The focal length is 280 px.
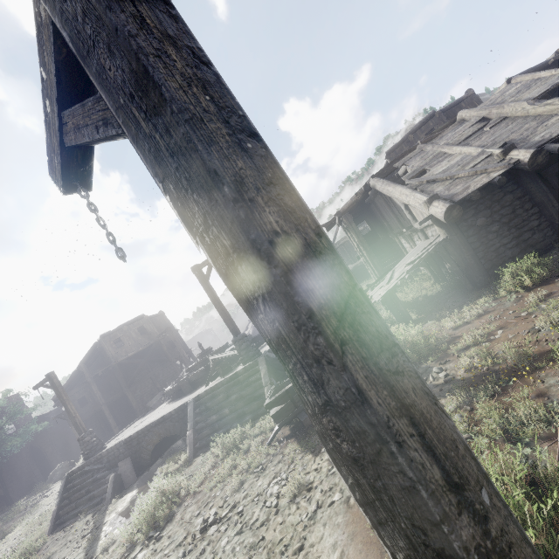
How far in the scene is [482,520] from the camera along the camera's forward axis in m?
0.79

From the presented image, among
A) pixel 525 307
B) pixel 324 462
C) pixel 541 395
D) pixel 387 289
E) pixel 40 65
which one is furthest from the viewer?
pixel 387 289

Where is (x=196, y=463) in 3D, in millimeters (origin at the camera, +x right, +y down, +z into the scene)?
(-2796, 6162, 9367)

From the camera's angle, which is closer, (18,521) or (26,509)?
(18,521)

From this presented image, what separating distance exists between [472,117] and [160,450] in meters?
20.2

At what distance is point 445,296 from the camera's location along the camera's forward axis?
32.4ft

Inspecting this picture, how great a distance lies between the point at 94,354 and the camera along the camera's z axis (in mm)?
30312

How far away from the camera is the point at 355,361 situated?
76 cm

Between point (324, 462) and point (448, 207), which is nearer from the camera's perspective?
point (324, 462)

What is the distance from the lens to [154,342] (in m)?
29.0

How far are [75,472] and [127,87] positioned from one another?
1820 cm

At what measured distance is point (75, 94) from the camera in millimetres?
1447

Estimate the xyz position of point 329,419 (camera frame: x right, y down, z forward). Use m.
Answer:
(0.15, 0.42, 0.84)

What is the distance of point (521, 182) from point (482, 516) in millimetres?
10975

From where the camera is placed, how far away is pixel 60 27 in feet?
3.32

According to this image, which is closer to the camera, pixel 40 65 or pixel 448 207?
pixel 40 65

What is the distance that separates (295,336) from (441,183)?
11228mm

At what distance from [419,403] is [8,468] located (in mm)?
47174

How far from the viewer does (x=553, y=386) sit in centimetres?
390

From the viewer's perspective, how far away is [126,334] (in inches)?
1112

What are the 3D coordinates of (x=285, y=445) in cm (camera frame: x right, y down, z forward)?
(14, 409, 690)

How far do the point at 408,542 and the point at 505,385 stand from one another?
4.93m

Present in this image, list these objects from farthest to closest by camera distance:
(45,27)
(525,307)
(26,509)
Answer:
(26,509) > (525,307) > (45,27)
